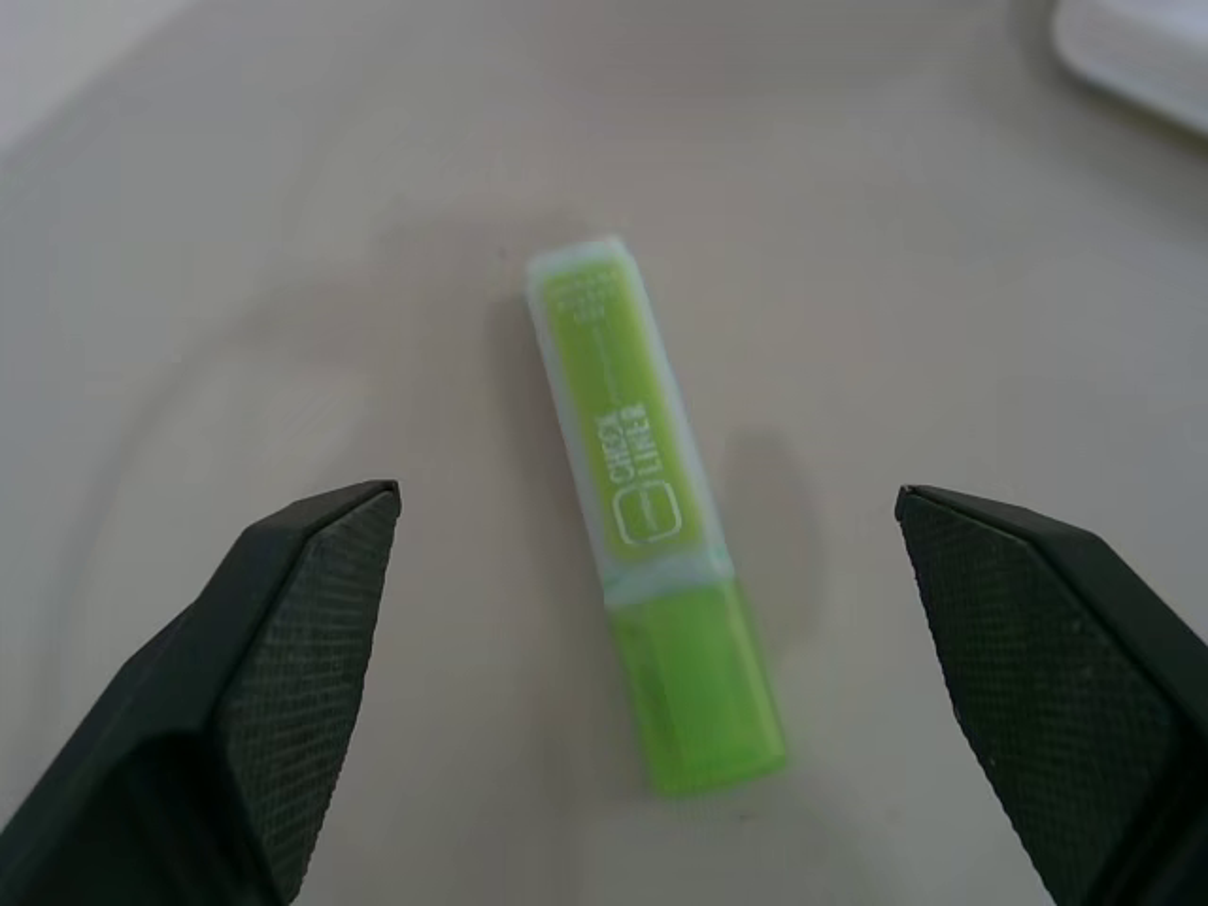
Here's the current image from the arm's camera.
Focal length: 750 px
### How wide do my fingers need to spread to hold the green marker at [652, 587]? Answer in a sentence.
I'd put it at 2 cm.

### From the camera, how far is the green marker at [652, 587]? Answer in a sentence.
I'd estimate 12 cm.

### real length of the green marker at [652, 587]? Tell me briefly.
10 cm.

